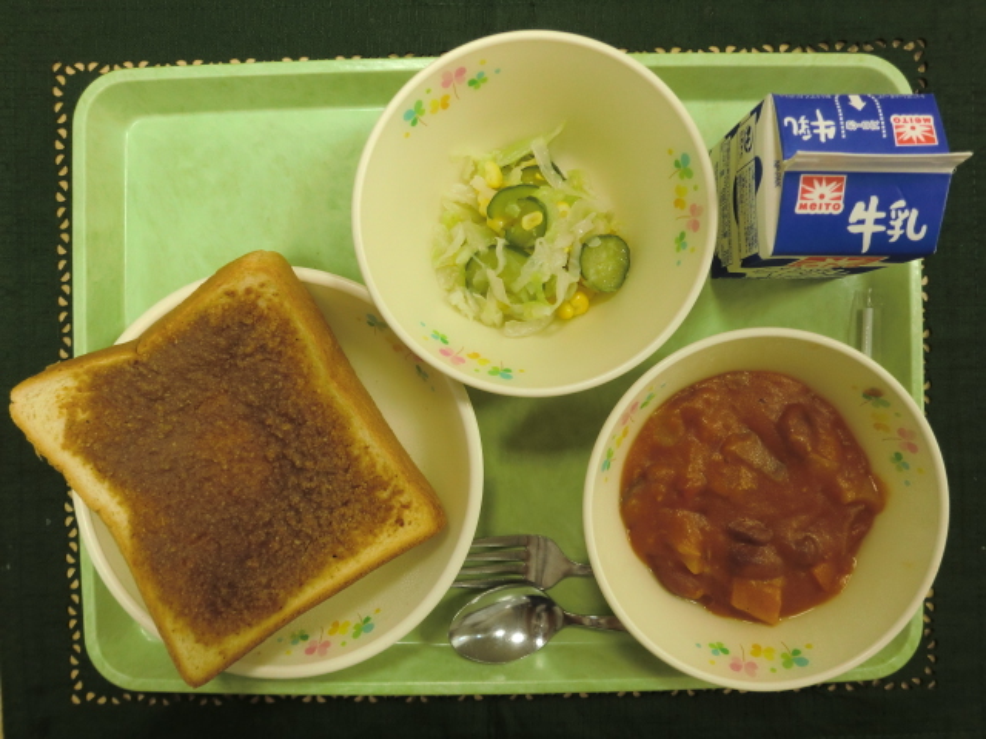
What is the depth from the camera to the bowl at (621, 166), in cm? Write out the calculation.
Edges: (351, 214), (717, 214)
True size parallel to the image plane ~ 14.9 cm
Apparent size = 717 - 351 = 366 px
Focal length ~ 740 px
Distance = focal length * true size / apparent size = 740 * 14.9 / 366 = 30.1 cm
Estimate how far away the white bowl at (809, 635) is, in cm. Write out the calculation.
Edges: (583, 508), (949, 508)
True size parallel to the image plane ~ 14.9 cm
Apparent size = 949 - 583 = 366 px
Distance = focal length * true size / apparent size = 740 * 14.9 / 366 = 30.1 cm
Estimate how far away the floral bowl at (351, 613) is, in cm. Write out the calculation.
Edges: (423, 362), (155, 638)
True size parallel to the image plane ~ 16.5 cm
Apparent size = sqrt((423 - 155)**2 + (638 - 362)**2) = 385 px
Distance = focal length * true size / apparent size = 740 * 16.5 / 385 = 31.7 cm
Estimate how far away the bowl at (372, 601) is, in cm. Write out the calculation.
Edges: (422, 363), (155, 638)
True size parallel to the image plane ~ 16.4 cm
Apparent size = sqrt((422 - 155)**2 + (638 - 363)**2) = 383 px
Distance = focal length * true size / apparent size = 740 * 16.4 / 383 = 31.7 cm
